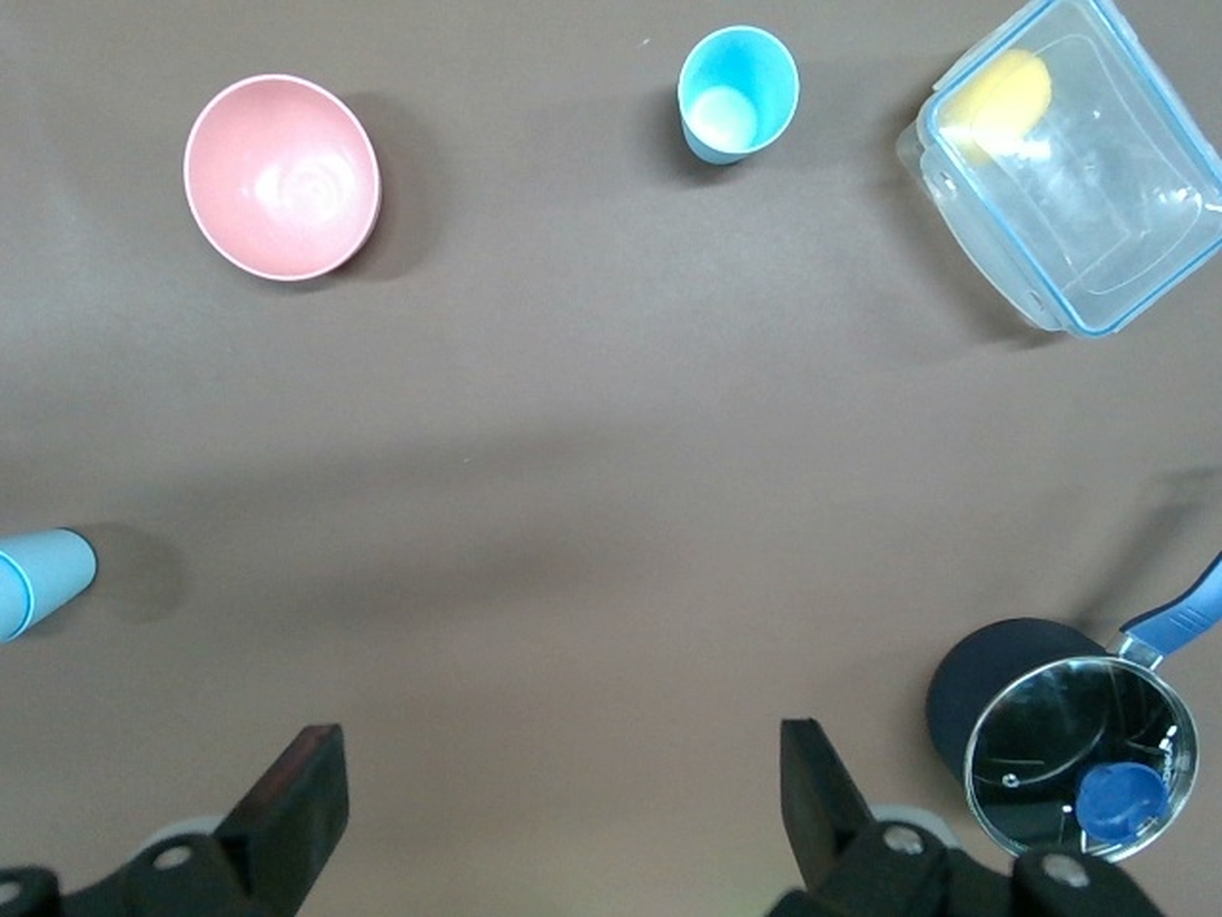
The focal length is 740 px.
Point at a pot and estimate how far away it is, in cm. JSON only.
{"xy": [1049, 736], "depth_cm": 59.0}
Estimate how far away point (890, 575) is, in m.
0.60
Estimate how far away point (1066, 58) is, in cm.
48.4
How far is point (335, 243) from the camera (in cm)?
55.3
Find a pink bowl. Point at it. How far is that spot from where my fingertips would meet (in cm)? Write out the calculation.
Where the fingertips would meet: pixel (567, 730), depth ≈ 16.4 cm
Pink bowl: pixel (279, 176), depth ≈ 54.8 cm
Ahead = object depth - fingertip depth = 54.8 - 16.4 = 38.4 cm
Right of the fingertips ≈ -24.0 cm
Down from the fingertips ≈ -27.2 cm
Total distance = √(ahead² + right² + down²) = √(38.4² + (-24.0)² + (-27.2)²) = 52.8 cm
